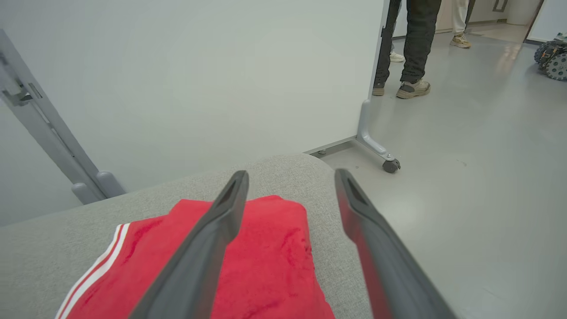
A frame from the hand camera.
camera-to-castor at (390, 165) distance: 32.3 inches
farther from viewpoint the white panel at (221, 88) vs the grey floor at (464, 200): the grey floor
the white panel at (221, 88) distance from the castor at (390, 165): 25.7 inches
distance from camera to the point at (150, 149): 23.7 inches
